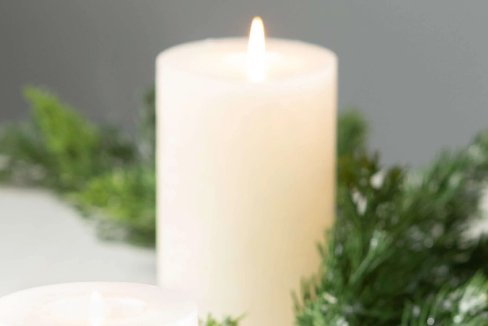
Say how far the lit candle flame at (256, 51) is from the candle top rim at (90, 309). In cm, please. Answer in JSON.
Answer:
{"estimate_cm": 33}
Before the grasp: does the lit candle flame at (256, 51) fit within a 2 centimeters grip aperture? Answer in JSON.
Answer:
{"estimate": true}
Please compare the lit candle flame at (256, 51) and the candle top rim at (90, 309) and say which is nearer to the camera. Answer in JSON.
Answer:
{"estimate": "candle top rim"}
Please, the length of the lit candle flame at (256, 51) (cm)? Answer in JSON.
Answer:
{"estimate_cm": 3}
